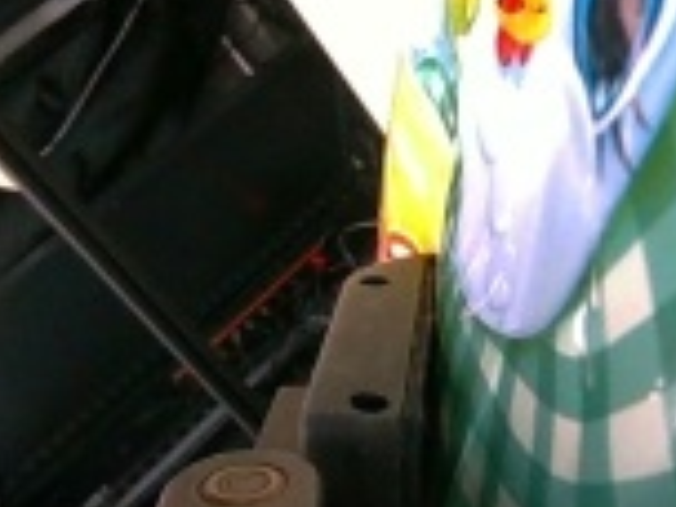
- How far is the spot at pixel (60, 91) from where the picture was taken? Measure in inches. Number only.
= 78.9
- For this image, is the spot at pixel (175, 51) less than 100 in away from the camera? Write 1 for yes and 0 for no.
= 1
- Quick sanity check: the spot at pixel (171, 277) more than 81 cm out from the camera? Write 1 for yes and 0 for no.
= 1
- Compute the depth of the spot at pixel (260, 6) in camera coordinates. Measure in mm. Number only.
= 2077
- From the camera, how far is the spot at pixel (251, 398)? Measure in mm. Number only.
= 1319
